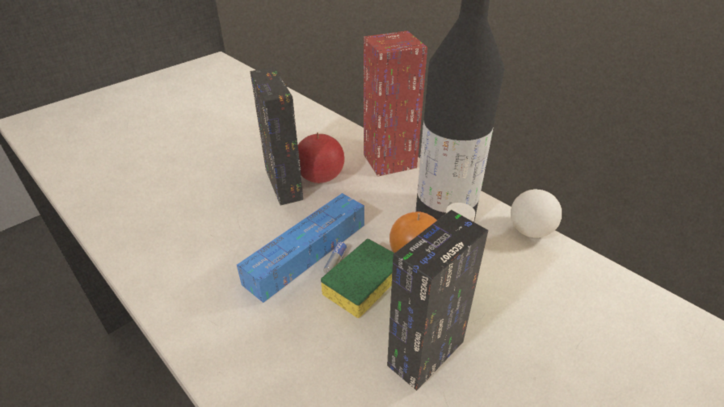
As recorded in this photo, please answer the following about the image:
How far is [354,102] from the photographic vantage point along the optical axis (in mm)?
2423

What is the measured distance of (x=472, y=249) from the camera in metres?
0.424

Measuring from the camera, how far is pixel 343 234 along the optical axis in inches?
25.89

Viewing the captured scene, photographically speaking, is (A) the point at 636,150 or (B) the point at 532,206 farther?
(A) the point at 636,150

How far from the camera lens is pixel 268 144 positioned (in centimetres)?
68.2

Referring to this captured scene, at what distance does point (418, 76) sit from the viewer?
2.281ft

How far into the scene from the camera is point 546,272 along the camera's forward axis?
623 mm

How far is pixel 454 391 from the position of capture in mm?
496

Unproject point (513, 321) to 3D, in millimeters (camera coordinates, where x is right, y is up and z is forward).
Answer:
(178, -139, 563)

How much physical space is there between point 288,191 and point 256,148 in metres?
0.175

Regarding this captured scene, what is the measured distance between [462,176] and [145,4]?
0.816 metres

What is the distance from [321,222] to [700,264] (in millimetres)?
1488

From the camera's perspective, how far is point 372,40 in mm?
689

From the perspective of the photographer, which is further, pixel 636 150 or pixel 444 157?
pixel 636 150

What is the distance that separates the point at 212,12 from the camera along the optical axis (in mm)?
1133

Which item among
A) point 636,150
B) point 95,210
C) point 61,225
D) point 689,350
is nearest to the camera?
point 689,350

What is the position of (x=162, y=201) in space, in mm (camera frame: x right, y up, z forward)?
(-306, 3, 737)

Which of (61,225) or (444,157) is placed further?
(61,225)

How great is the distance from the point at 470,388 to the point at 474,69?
0.342m

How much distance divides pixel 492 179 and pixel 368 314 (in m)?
1.460

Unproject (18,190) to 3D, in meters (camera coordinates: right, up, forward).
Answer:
(-1.191, 0.046, 1.665)

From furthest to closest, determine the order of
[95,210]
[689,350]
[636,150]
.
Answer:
[636,150] → [95,210] → [689,350]

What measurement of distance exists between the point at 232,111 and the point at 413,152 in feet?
1.304
